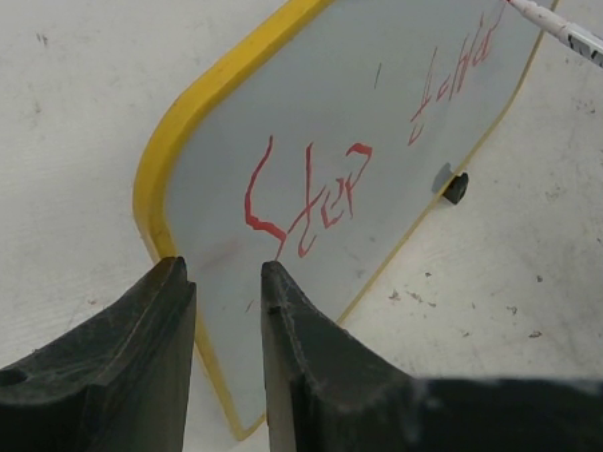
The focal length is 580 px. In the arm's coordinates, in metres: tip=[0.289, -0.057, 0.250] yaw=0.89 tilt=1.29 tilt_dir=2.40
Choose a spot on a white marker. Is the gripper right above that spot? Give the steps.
White marker: at (594, 50)
Where the gripper would land: (158, 373)
Offset right in the image ≈ 0.174 m
Offset up in the image ≈ 0.125 m
Image right, in the arm's axes = (cos(yaw), sin(yaw)) = (cos(0.89), sin(0.89)) = (0.629, 0.777)
Image up, in the arm's axes = (-sin(yaw), cos(yaw)) = (-0.777, 0.629)
Move = offset right · image right + offset up · image up = 0.174 · (0.629, 0.777) + 0.125 · (-0.777, 0.629) = (0.012, 0.214) m
Goal = tip + move = (0.289, -0.057) + (0.012, 0.214) = (0.301, 0.157) m
Distance to move = √(0.012² + 0.214²) = 0.214 m
Lined up (within 0.02 m)? 0.214 ≥ 0.02, so no
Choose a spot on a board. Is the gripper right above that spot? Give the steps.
Board: at (310, 145)
Where the gripper would land: (158, 373)
Offset right in the image ≈ 0.029 m
Offset up in the image ≈ 0.047 m
Image right, in the arm's axes = (cos(yaw), sin(yaw)) = (cos(0.89), sin(0.89)) = (0.629, 0.777)
Image up, in the arm's axes = (-sin(yaw), cos(yaw)) = (-0.777, 0.629)
Move = offset right · image right + offset up · image up = 0.029 · (0.629, 0.777) + 0.047 · (-0.777, 0.629) = (-0.018, 0.052) m
Goal = tip + move = (0.289, -0.057) + (-0.018, 0.052) = (0.271, -0.005) m
Distance to move = √((-0.018)² + 0.052²) = 0.055 m
Lined up (within 0.02 m)? 0.055 ≥ 0.02, so no
